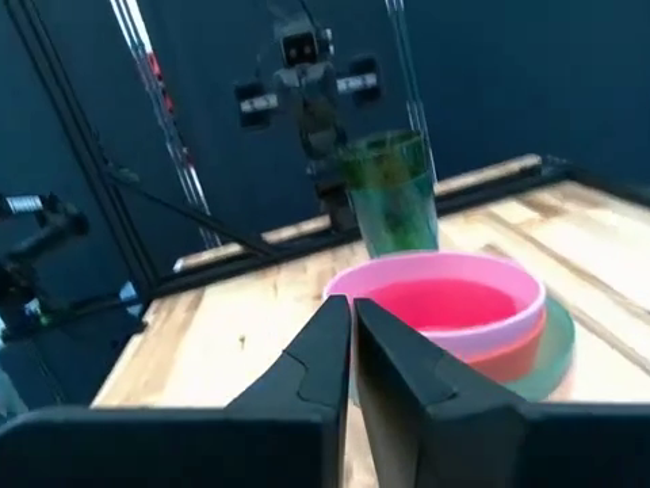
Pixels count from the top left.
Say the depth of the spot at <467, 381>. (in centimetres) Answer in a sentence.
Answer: The depth of the spot at <467, 381> is 6.5 centimetres.
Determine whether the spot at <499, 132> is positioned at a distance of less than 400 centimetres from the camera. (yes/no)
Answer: Yes
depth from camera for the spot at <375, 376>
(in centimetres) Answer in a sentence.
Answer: The distance between the lens and the spot at <375, 376> is 8.1 centimetres.
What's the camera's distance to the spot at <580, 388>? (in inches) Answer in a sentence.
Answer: In camera coordinates, the spot at <580, 388> has a depth of 13.5 inches.
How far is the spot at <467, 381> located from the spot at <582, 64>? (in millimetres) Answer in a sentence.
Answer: The segment joining the spot at <467, 381> and the spot at <582, 64> has a length of 1832 millimetres.
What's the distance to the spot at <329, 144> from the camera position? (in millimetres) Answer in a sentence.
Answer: From the viewpoint of this photo, the spot at <329, 144> is 640 millimetres away.
